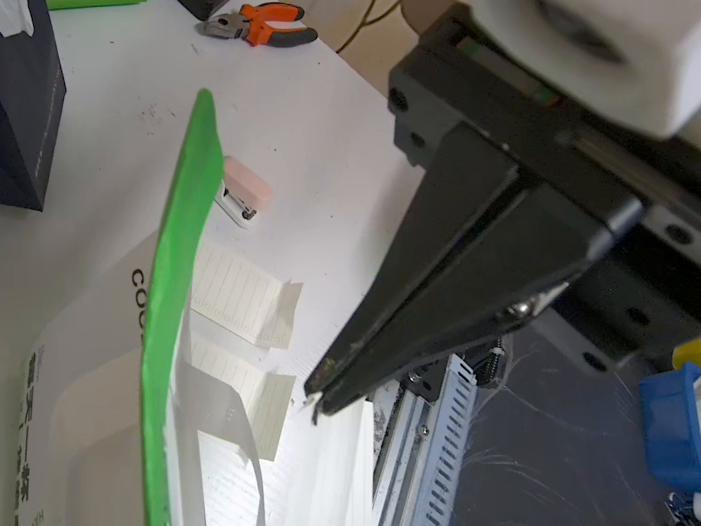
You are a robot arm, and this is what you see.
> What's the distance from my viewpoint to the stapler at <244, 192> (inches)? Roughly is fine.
18 inches from the camera.
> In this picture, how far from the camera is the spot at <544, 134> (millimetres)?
It's roughly 150 millimetres from the lens.
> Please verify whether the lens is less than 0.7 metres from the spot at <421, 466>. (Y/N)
Y.
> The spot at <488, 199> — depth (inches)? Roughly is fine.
6 inches or so.
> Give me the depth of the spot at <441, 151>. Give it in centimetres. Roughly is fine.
About 16 centimetres from the camera.
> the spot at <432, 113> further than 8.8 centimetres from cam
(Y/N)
Y.
